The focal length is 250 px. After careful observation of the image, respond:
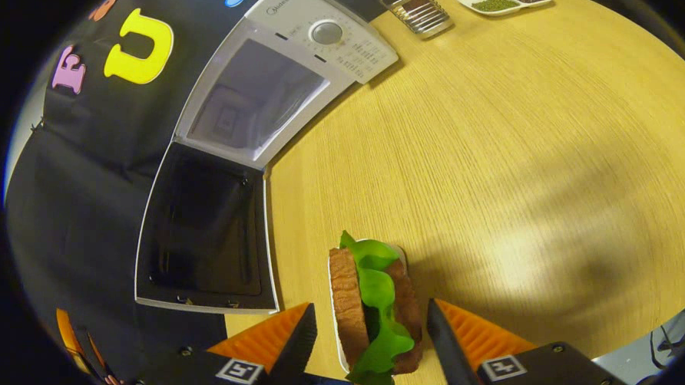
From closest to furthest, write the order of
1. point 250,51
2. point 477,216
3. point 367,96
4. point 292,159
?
point 477,216, point 250,51, point 367,96, point 292,159

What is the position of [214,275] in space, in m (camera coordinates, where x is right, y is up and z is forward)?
(-0.192, -0.135, 0.311)

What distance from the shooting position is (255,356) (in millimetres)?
76

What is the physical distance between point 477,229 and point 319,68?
1.118 feet

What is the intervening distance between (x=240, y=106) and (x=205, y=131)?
93 mm

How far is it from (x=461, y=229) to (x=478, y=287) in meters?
0.064

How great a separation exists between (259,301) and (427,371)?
26.5 centimetres

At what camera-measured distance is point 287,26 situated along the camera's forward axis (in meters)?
0.263

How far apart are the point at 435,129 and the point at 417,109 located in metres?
0.051

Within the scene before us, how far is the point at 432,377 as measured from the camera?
6.39 inches

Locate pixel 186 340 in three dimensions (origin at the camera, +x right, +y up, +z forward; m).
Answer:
(-0.735, -0.728, 0.747)

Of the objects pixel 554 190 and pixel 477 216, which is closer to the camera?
pixel 554 190

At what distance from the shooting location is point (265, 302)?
0.338 metres

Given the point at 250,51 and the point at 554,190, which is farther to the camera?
the point at 250,51

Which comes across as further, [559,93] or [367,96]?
[367,96]

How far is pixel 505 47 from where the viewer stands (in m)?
0.221

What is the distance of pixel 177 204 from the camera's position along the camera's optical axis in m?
0.339

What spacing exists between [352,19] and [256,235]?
42.6 cm

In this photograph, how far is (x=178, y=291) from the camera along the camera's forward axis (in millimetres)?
252

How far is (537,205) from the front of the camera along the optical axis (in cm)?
16.1

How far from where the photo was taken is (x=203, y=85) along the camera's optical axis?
32.4 cm

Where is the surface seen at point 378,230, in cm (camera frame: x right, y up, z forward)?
(4.1, -4.9, 27.6)

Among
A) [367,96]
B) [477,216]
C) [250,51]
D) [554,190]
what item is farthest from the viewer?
[367,96]
